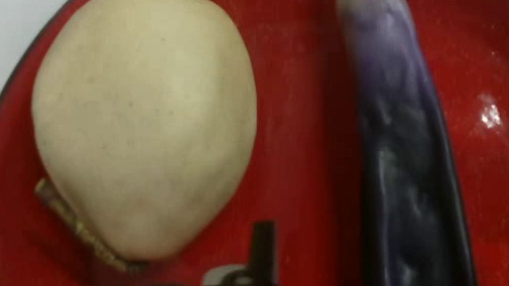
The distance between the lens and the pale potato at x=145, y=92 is 0.189m.
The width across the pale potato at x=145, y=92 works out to 0.081m.
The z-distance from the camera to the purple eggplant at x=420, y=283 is 0.203m.
